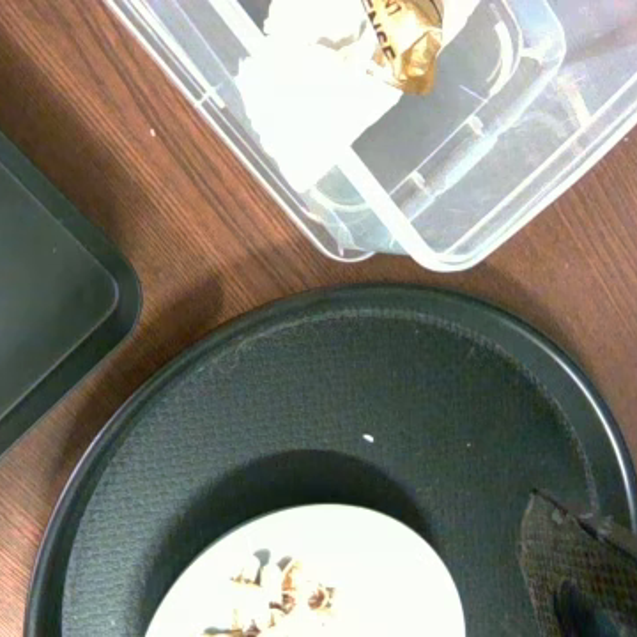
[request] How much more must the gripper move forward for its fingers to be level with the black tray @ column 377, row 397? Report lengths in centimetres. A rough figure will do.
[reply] 20 centimetres.
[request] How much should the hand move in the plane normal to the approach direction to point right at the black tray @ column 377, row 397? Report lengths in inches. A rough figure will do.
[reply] Right: 3 inches; down: 4 inches.
